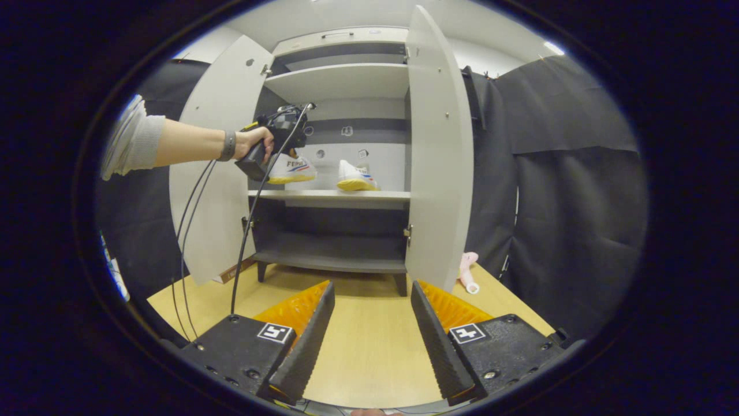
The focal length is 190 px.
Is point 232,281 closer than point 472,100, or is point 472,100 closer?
point 232,281

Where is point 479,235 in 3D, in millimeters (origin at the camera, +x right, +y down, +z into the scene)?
(652, 154, 964)

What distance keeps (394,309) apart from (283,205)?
0.582 metres

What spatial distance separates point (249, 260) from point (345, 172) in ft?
1.755

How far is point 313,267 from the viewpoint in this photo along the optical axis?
0.437 metres

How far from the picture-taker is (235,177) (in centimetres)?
39.1

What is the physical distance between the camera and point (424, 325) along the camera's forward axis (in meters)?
0.093

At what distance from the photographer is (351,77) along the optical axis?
45.3 cm

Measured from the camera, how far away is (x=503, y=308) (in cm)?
35.9

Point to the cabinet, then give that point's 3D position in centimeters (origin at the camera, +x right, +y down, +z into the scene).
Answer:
(340, 75), at (-10.0, -51.1, 44.1)

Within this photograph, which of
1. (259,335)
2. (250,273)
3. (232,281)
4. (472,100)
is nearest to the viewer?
(259,335)

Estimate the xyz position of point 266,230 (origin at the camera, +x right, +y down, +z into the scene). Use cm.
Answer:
(-35.5, 6.9, 55.4)

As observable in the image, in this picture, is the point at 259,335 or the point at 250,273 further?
the point at 250,273

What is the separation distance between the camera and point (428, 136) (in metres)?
0.276

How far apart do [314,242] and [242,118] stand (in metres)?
0.505

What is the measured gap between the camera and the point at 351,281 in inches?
21.96

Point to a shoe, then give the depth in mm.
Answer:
(292, 170), 412 mm

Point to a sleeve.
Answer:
[131,138]

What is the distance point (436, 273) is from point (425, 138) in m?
0.252

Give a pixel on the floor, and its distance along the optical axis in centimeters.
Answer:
(370, 352), 26.9 centimeters

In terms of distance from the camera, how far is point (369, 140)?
66.2cm
